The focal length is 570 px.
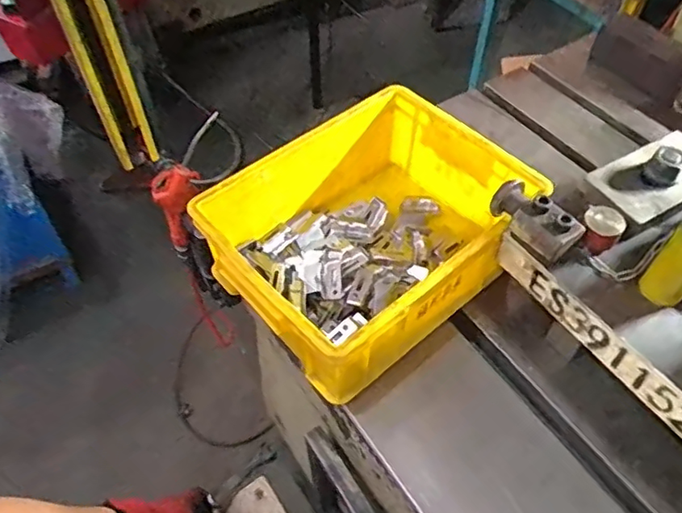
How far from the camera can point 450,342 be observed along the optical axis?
2.169 feet

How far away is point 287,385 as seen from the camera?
125.1 centimetres

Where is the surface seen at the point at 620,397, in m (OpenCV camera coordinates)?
(0.301, 0.152, 0.610)

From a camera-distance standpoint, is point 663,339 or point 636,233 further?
point 636,233

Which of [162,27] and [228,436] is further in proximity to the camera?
[162,27]

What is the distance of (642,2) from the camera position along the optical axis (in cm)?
116.5

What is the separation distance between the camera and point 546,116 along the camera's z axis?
927 mm

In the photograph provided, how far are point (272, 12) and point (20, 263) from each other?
1682 millimetres

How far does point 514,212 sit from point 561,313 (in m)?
0.115

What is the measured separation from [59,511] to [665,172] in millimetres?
668

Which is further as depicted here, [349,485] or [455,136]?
[349,485]

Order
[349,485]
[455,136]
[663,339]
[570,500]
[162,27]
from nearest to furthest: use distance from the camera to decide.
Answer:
[663,339], [570,500], [455,136], [349,485], [162,27]

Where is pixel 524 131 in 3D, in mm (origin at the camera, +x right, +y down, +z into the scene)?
(295, -201, 921)

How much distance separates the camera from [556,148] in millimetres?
903

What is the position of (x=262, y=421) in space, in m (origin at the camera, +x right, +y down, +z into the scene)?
(-0.226, 0.476, 1.630)

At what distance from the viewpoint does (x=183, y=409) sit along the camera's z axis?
1.678 m

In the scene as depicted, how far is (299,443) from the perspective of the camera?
4.525 ft

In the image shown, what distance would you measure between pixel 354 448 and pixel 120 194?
1.868m

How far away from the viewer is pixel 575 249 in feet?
1.892

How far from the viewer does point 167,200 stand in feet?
2.549

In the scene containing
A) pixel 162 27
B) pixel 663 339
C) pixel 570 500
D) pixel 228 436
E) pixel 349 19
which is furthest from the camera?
pixel 349 19

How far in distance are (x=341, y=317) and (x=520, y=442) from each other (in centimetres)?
23.7

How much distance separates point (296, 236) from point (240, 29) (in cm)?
226.0
